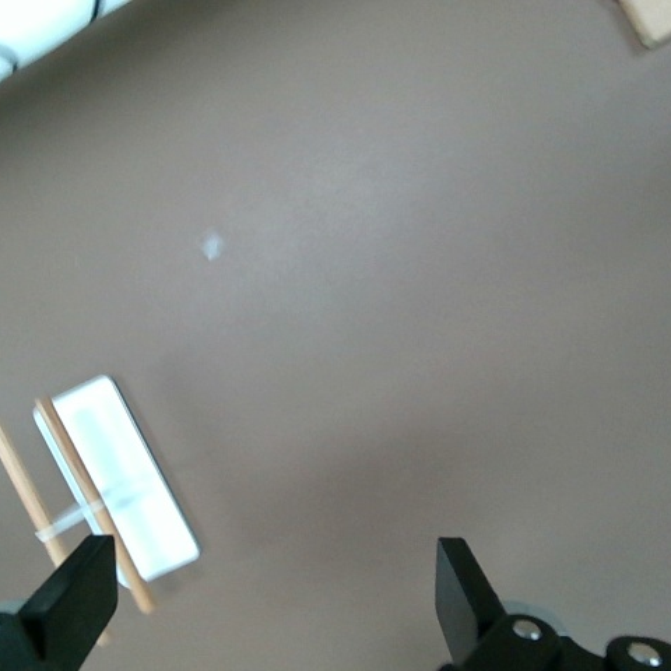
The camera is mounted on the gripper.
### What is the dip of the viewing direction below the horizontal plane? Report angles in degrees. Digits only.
86

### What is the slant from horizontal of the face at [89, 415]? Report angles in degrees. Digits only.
0

